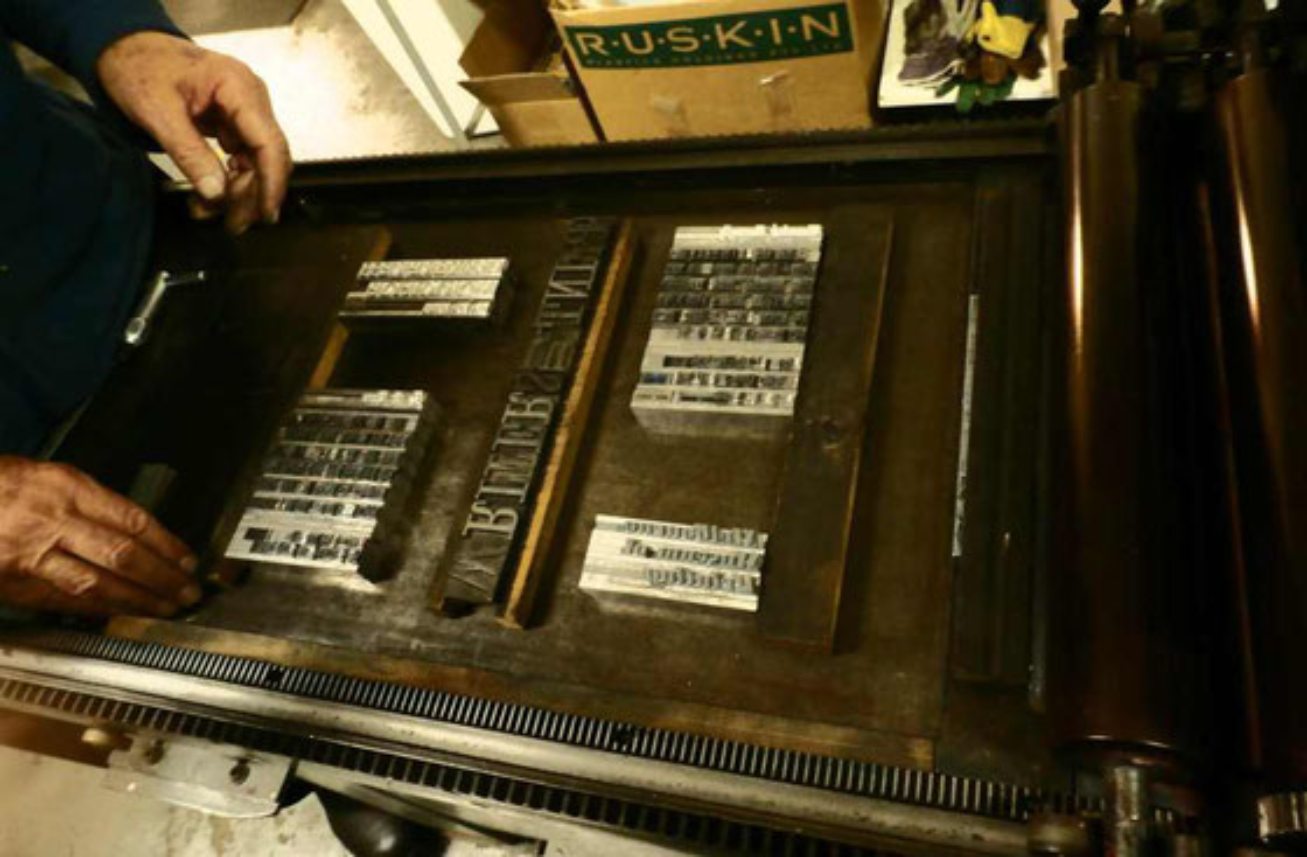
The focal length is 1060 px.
Let me know the depth of pixel (507, 197).
[A] 108.4 centimeters [B] 30.8 centimeters [C] 46.9 centimeters [D] 71.3 centimeters

A

Let me know the depth of the metal type block @ (337, 482).
[A] 49.3 centimeters [B] 27.2 centimeters [C] 89.4 centimeters [D] 162.1 centimeters

C

Let me know the depth of pixel (1121, 507).
[A] 40.4 centimeters [B] 97.0 centimeters [C] 62.6 centimeters

C

Let me know the depth of the wooden block @ (825, 444).
[A] 80.0 centimeters [B] 38.0 centimeters [C] 18.1 centimeters [D] 8.6 centimeters

A

Let me know the depth of pixel (320, 638).
[A] 85.7 centimeters [B] 57.1 centimeters

A

Let me know the depth of pixel (374, 171).
[A] 111.0 centimeters [B] 237.0 centimeters

A

The wooden block @ (825, 444) and the metal type block @ (337, 482): distance?
[A] 74.0 centimeters [B] 41.0 centimeters [C] 12.6 centimeters [D] 22.7 centimeters

B

Tell me how far it is between pixel (374, 171) and pixel (507, 197).
[A] 15.0 centimeters [B] 23.4 centimeters

A

